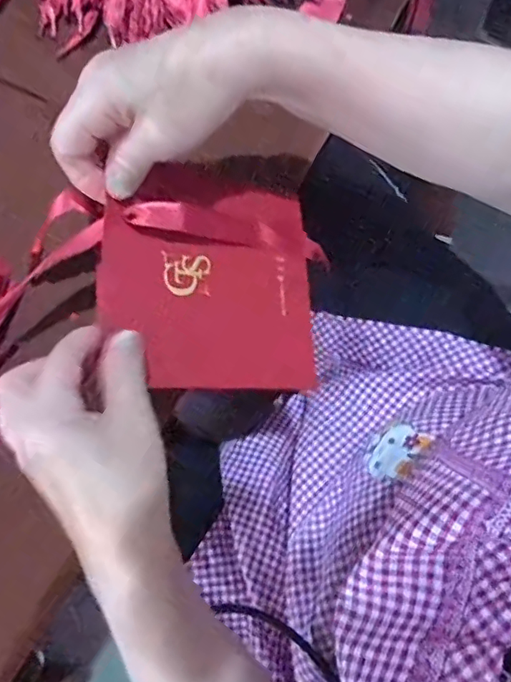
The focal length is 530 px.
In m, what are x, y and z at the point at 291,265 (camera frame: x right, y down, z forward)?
(0.025, -0.052, 0.364)

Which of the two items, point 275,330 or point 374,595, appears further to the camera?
point 275,330

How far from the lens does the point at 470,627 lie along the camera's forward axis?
0.211 m

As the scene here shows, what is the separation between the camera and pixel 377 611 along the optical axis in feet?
0.802

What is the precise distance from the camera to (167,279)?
1.061ft

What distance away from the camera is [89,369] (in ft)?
0.898

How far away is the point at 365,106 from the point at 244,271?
121 millimetres

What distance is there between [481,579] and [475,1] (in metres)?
0.690

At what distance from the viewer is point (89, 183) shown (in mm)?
305

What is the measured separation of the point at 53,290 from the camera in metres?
0.395

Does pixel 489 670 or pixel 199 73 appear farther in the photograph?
pixel 199 73

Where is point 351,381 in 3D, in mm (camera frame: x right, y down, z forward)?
(81, 34, 444)

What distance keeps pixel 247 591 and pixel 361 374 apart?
189 mm

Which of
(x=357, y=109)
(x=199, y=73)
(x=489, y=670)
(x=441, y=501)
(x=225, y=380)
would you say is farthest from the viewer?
(x=225, y=380)

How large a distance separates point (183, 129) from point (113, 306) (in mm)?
106

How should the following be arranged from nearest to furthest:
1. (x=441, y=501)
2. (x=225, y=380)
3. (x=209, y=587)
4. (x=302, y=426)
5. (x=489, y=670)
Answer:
(x=489, y=670), (x=441, y=501), (x=225, y=380), (x=209, y=587), (x=302, y=426)

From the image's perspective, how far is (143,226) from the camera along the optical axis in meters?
0.314

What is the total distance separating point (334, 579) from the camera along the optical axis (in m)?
0.339

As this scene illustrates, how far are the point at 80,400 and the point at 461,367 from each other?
287 mm

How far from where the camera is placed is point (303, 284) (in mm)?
368

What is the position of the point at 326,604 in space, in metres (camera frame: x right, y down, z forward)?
(0.045, 0.168, 0.337)

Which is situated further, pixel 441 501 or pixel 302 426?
pixel 302 426

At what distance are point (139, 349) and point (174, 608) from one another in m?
0.131
